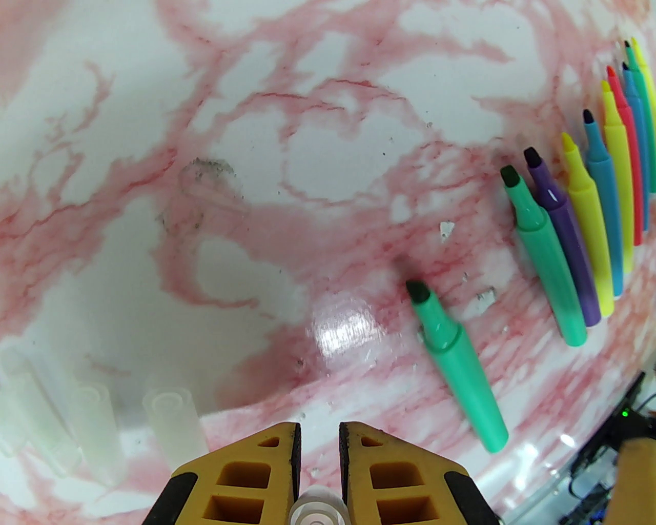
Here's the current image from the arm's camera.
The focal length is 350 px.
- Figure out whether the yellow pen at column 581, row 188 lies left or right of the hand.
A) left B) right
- B
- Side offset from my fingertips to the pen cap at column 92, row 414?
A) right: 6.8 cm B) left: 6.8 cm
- B
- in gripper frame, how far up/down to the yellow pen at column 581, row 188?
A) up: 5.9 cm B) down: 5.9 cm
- A
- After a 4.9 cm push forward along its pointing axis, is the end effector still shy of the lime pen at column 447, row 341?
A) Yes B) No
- B
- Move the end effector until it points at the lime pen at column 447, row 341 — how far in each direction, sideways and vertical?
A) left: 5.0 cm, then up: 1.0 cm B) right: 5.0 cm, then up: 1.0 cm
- B
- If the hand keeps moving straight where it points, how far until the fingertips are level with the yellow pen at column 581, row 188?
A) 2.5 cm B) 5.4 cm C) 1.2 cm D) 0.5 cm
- B
